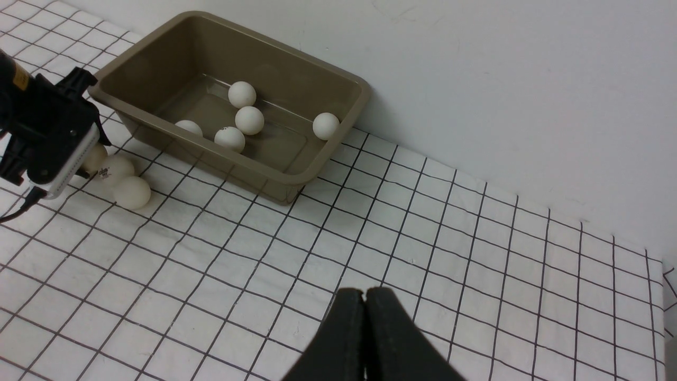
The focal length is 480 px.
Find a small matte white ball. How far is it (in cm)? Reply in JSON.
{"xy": [250, 120], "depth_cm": 66.3}
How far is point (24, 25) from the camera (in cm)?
76.0
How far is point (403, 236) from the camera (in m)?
0.63
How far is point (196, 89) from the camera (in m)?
0.73
